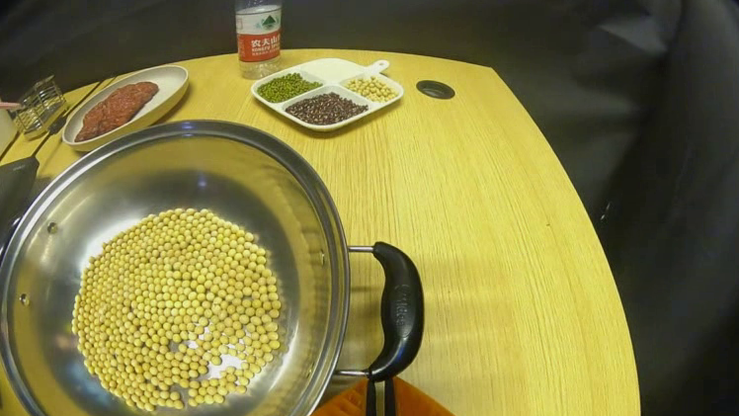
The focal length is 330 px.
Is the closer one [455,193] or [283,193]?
[283,193]

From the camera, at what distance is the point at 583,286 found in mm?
224

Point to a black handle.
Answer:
(400, 309)

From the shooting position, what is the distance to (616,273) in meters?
0.50

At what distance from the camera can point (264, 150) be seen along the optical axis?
197 mm

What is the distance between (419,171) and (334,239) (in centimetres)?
16.5

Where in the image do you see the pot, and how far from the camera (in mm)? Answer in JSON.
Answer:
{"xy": [174, 304], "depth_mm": 176}

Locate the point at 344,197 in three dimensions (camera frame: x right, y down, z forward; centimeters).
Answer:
(-2.1, -1.1, 27.0)

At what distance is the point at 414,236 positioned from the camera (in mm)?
246

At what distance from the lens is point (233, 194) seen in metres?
0.22

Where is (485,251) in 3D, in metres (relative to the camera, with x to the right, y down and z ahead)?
(0.094, 0.038, 0.241)

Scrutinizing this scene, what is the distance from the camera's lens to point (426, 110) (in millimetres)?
377

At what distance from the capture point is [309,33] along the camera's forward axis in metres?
0.47

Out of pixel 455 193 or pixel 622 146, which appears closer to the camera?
pixel 455 193

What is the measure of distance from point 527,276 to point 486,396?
0.11 m

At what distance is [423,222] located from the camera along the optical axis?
25.6 centimetres

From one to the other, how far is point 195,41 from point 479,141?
540 mm

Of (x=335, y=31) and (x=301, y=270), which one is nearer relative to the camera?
(x=301, y=270)

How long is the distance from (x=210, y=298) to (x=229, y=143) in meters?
0.12
